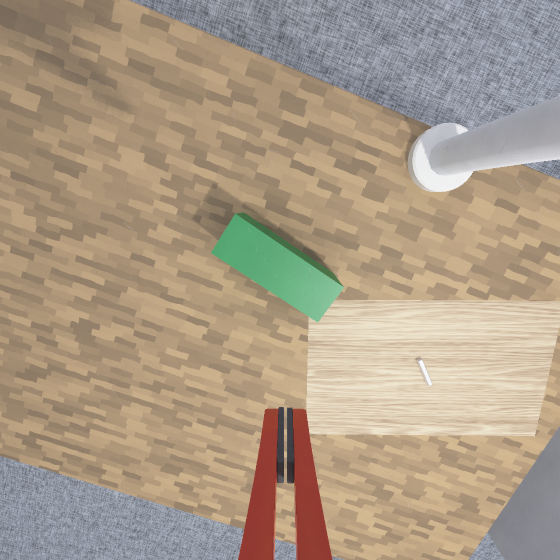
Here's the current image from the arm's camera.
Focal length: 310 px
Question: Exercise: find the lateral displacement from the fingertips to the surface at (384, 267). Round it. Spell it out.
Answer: fifteen centimetres right

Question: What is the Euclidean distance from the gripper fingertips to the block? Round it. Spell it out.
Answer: twenty-eight centimetres

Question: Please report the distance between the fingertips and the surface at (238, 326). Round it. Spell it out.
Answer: thirty-nine centimetres

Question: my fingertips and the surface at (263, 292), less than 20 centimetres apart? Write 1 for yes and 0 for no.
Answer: 0

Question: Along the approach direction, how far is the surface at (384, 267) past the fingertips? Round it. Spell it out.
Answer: thirty-seven centimetres

